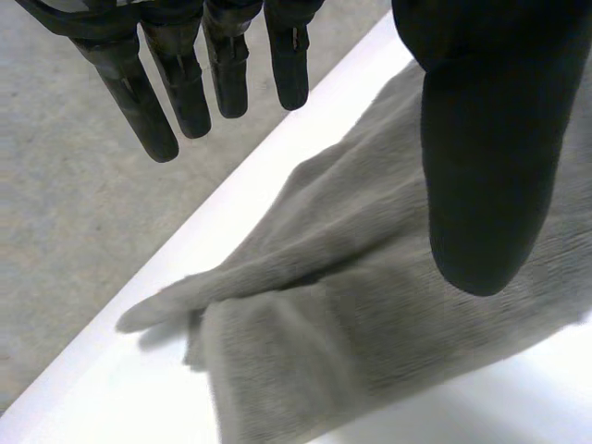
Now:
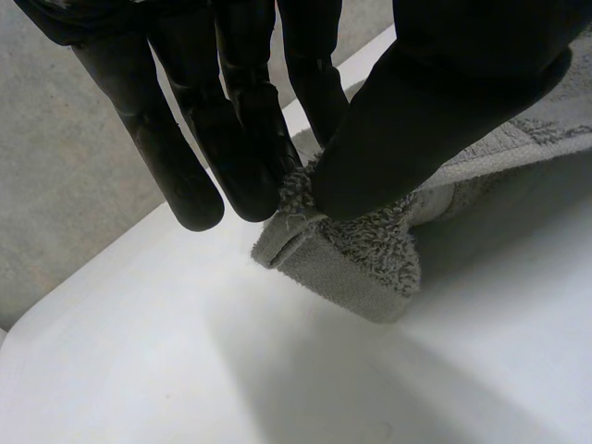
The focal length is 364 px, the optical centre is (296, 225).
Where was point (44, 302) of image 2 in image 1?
[14, 409]
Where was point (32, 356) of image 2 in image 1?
out of view
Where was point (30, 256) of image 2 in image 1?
out of view
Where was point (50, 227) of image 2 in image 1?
[12, 331]
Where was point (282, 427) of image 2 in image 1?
out of view
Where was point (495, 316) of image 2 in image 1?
out of view
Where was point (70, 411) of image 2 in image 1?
out of view
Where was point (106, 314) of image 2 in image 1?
[69, 430]
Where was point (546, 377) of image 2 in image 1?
out of view
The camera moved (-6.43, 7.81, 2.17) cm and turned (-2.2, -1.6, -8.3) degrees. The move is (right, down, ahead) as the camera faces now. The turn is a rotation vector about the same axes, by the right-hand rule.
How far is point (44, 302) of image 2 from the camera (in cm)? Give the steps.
Match in image 1: (14, 409)
Lens distortion: small
Without the rotation = (14, 409) rotated by (2.2, 1.6, 8.3) degrees = (13, 348)
Disparity in y = 348 − 302 = 46 px
Pixels from centre = 348 − 225 = 123 px
Depth = (focal length × move down − pixels from centre × move ahead) ÷ disparity = (364 × 7.81 − 123 × 2.17) ÷ 46 = (2842.84 − 266.91) ÷ 46 = 2575.93 ÷ 46 = 56.0 cm
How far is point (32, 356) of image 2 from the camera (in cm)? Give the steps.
Match in image 1: out of view, so can't triangulate
Depth ≈ 42.0 cm
